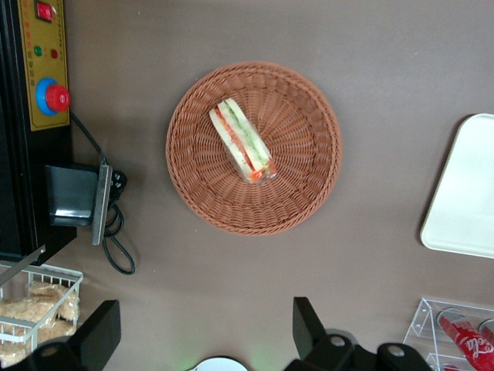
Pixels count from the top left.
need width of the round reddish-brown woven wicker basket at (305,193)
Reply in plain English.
29.2 centimeters wide.

